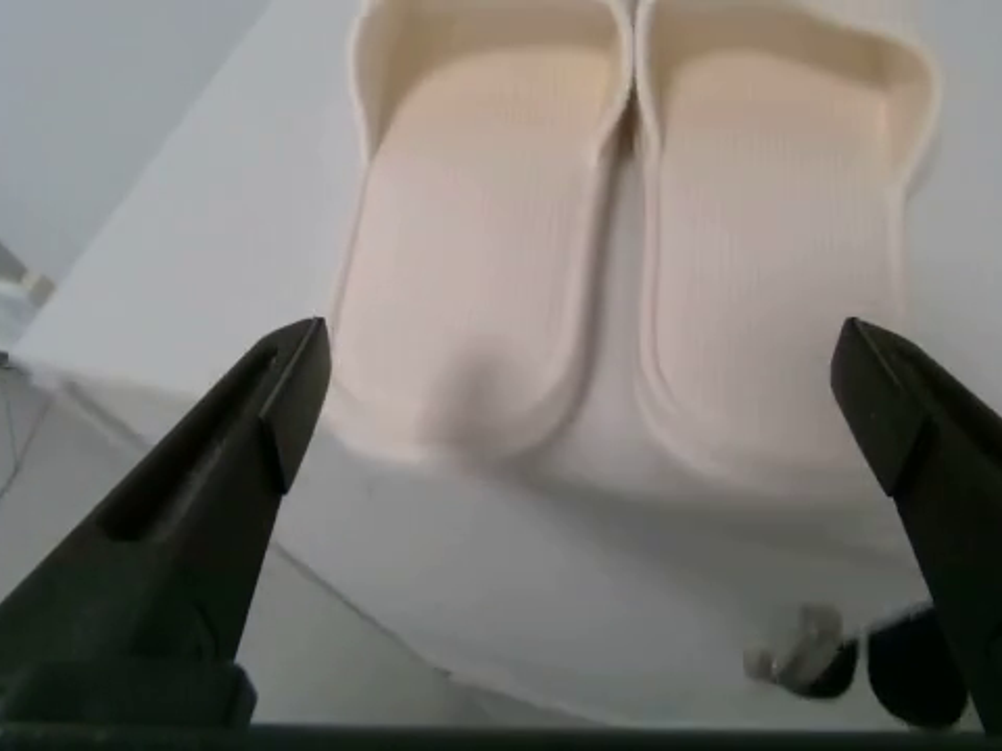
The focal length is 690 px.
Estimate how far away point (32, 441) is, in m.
1.179
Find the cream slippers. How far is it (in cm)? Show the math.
Location: (470, 251)
Opposite edges: (361, 210), (900, 251)
Apparent size = √((900 − 361)² + (251 − 210)²) = 541 px
Real size ≈ 17.4 cm
Depth = focal length × real size / apparent size = 690 × 17.4 / 541 = 22.2 cm
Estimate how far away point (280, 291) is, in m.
0.230
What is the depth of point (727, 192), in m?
0.232
